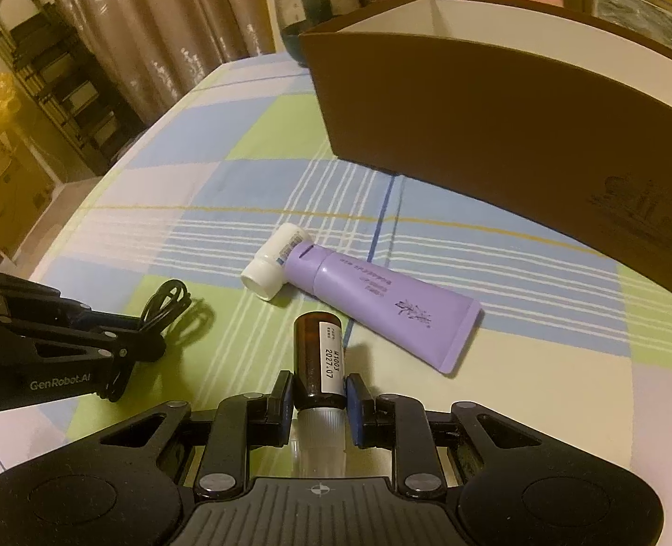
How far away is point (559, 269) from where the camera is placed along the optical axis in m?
0.193

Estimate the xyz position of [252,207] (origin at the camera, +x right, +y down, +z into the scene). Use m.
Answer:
(-0.069, -0.055, 0.283)

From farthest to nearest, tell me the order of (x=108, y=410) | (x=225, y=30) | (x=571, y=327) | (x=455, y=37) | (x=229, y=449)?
(x=225, y=30), (x=455, y=37), (x=108, y=410), (x=571, y=327), (x=229, y=449)

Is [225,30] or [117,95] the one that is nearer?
[225,30]

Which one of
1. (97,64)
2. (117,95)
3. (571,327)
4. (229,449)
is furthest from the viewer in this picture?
(117,95)

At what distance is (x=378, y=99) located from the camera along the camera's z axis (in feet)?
0.735

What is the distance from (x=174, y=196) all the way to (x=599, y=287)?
1.211 ft

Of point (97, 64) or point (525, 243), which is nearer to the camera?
point (525, 243)

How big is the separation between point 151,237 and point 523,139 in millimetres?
305

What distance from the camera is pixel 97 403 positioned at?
0.194 metres

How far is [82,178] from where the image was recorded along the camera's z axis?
1545mm

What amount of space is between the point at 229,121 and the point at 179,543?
44.5cm

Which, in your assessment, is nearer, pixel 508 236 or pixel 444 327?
pixel 444 327

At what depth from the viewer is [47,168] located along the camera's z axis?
1337 mm

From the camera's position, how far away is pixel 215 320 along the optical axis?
220 millimetres

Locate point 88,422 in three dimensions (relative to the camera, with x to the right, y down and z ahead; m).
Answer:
(-0.174, 0.102, 0.185)

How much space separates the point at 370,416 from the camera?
0.095 m

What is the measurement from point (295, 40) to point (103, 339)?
1.546 feet

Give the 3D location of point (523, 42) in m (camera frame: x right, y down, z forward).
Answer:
(0.217, -0.268, 0.297)

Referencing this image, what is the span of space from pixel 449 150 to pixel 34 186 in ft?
5.241

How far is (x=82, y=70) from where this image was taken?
56.79 inches

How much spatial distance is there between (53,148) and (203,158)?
1.776 metres

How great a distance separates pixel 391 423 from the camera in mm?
92
